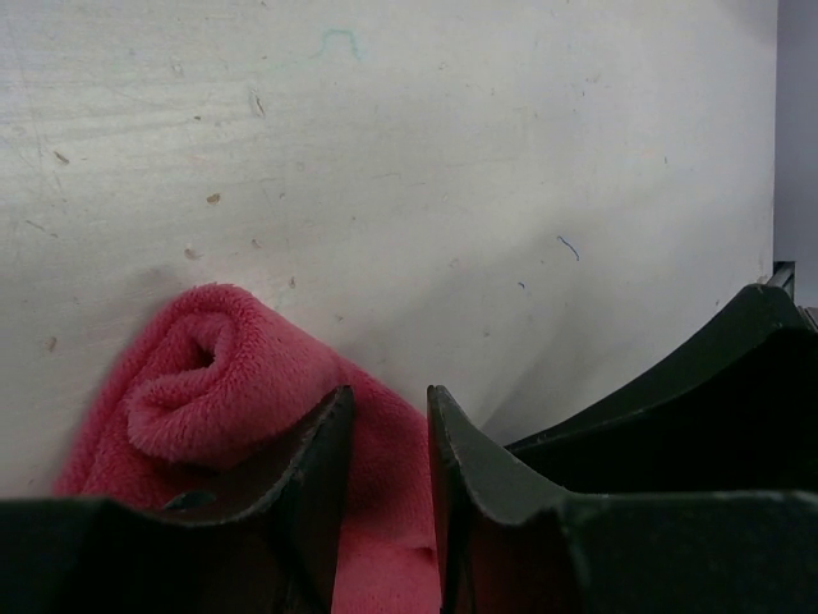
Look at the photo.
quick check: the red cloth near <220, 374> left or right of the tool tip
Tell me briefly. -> Aligning the TCP with the red cloth near <220, 374> requires a shift to the left.
